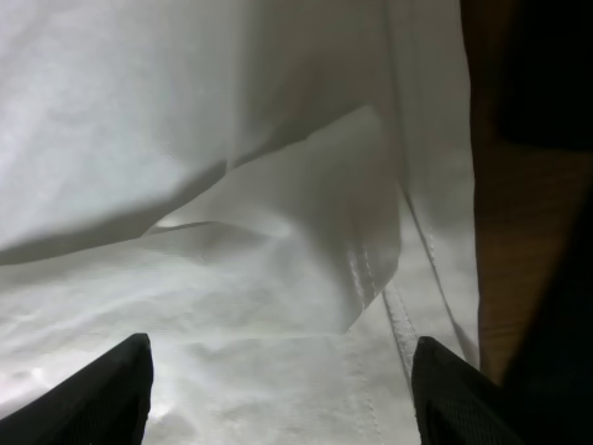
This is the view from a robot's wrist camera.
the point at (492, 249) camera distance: 12.8 centimetres.
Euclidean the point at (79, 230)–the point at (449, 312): 13.1 centimetres.
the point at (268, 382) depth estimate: 15.1 centimetres.
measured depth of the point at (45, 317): 14.0 centimetres.
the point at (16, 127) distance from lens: 13.0 centimetres.
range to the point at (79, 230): 14.0 centimetres.
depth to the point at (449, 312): 13.6 centimetres.
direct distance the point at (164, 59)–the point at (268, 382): 11.8 centimetres.
